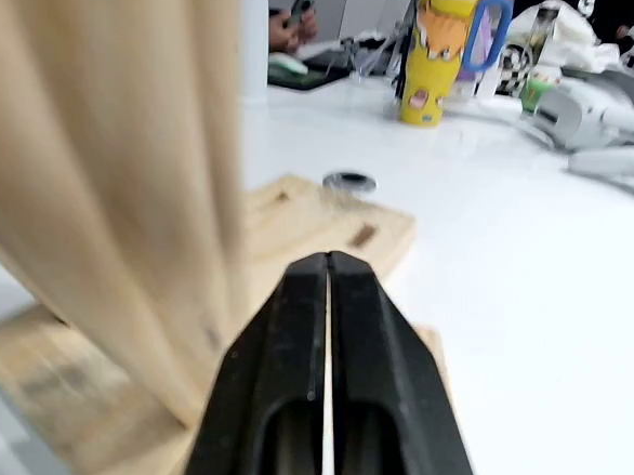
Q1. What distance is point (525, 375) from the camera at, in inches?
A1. 7.0 in

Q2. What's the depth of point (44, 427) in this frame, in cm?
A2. 12.4 cm

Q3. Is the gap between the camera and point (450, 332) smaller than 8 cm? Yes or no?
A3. no

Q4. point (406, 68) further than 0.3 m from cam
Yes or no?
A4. yes

